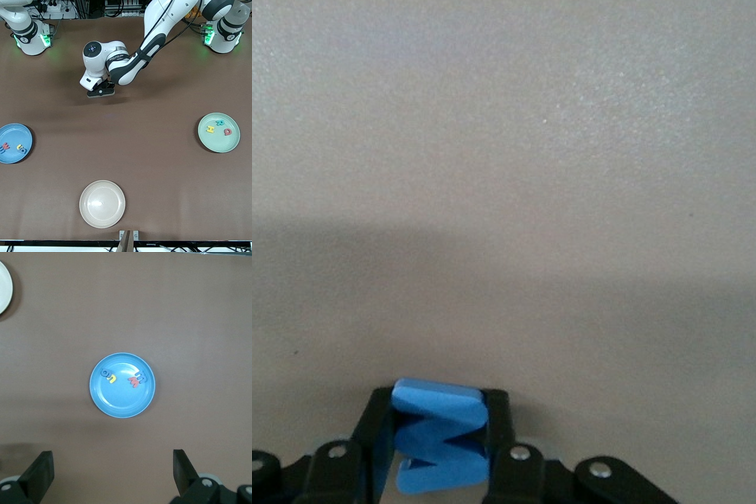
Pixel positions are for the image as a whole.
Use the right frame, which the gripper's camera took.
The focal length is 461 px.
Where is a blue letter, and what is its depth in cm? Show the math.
Pixel: (433, 436)
Edge pixels: (439, 383), (439, 489)
Size in the image = 489 - 383 = 106 px
Actual size: about 3.5 cm
Depth = focal length * actual size / size in the image = 461 * 3.5 / 106 = 15.2 cm
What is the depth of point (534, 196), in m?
0.14
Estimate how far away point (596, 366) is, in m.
0.15
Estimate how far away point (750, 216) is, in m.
0.15
